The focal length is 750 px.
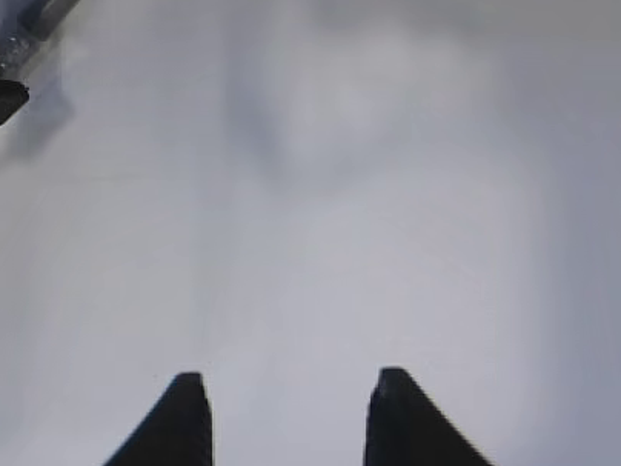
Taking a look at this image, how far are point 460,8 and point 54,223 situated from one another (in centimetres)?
19.3

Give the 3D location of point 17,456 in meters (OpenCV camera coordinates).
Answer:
(-0.138, 0.105, 0.354)

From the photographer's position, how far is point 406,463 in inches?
3.58

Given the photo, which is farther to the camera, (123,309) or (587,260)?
(123,309)

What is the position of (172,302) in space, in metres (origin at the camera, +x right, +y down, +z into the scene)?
(-0.060, 0.030, 0.328)

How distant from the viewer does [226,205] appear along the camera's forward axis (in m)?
0.317

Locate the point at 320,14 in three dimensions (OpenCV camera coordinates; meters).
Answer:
(0.004, -0.086, 0.298)

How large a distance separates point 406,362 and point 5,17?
0.731 feet

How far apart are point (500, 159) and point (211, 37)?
12.5 centimetres

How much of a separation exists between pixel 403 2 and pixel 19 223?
190mm

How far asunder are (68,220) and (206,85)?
87 millimetres

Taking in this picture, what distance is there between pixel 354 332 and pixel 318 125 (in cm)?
8.8

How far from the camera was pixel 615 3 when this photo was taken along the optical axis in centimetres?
28.1

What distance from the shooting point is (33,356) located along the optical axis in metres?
0.344

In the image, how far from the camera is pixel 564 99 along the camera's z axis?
289mm

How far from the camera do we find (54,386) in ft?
1.132

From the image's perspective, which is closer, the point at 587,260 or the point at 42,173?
the point at 587,260

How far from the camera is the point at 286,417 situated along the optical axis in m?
0.329

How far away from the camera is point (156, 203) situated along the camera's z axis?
0.322 m

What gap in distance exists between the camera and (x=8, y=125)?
327mm
